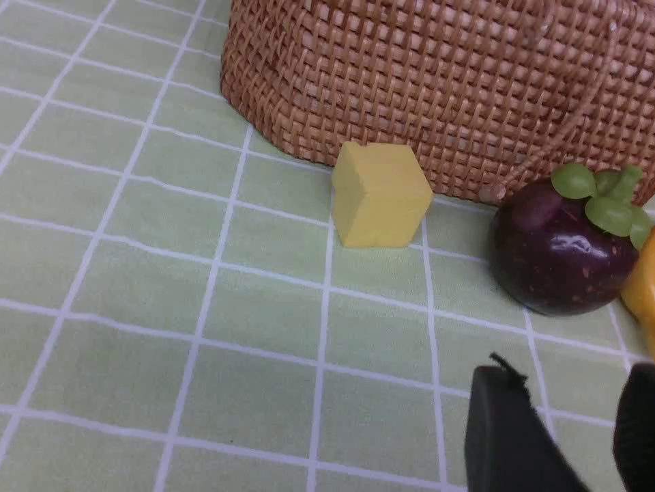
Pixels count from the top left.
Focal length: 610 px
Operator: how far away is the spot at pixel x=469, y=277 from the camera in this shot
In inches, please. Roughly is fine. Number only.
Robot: 12
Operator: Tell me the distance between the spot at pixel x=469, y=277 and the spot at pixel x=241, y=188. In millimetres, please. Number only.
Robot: 116
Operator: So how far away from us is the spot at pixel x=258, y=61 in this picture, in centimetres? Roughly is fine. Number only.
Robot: 30
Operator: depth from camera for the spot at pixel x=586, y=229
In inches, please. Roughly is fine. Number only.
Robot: 10
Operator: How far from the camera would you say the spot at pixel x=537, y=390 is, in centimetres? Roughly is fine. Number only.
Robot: 26
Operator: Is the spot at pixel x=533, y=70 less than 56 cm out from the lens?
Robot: yep
